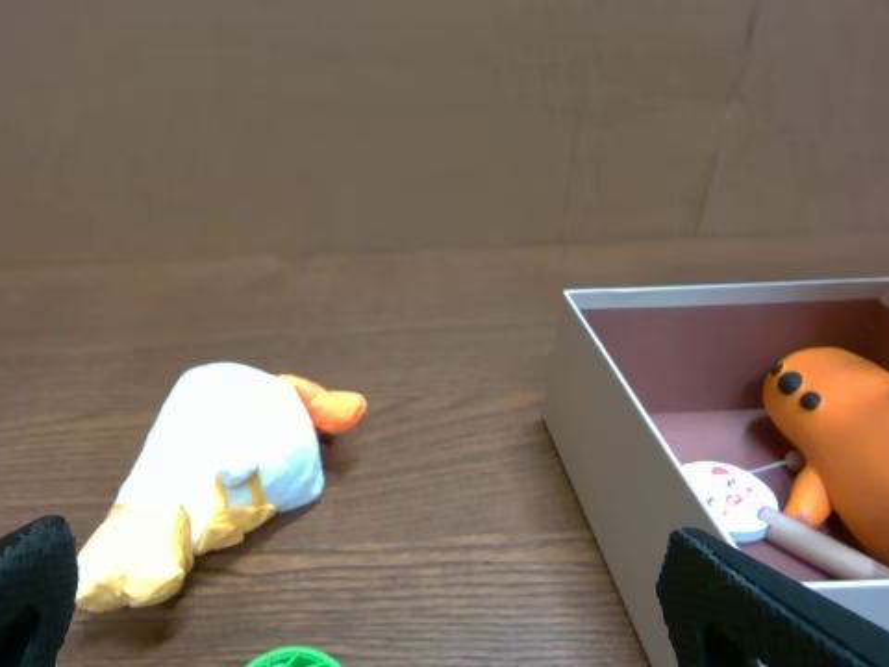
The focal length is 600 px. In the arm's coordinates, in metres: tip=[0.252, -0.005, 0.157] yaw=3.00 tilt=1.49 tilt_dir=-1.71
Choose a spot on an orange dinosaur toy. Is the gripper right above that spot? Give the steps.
Orange dinosaur toy: pixel (875, 432)
Where the gripper would land: below the image
Error right in the image ≈ 0.238 m
Error up in the image ≈ 0.154 m
Image right, in the arm's axes = (cos(yaw), sin(yaw)) = (cos(3.00), sin(3.00)) = (-0.990, 0.141)
Image up, in the arm's axes = (-sin(yaw), cos(yaw)) = (-0.141, -0.990)
Move = error right × image right + error up × image up = 0.238 × (-0.990, 0.141) + 0.154 × (-0.141, -0.990) = (-0.257, -0.119) m
Goal = tip + move = (0.252, -0.005) + (-0.257, -0.119) = (-0.005, -0.124) m
Length of the move = √((-0.257)² + (-0.119)²) = 0.283 m
Lined up (within 0.02 m)? 0.283 ≥ 0.02, so no
